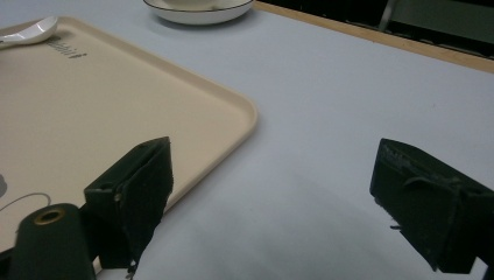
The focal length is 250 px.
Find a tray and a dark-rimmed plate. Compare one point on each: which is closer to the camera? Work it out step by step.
Tray: pixel (87, 99), depth ≈ 24.9 cm
Dark-rimmed plate: pixel (198, 13), depth ≈ 34.4 cm
Compare the depths: 24.9 < 34.4
Closer: tray
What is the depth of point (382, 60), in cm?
31.6
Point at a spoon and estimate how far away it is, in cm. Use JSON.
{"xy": [26, 32], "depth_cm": 33.1}
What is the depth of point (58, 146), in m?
0.20
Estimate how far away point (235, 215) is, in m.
0.17
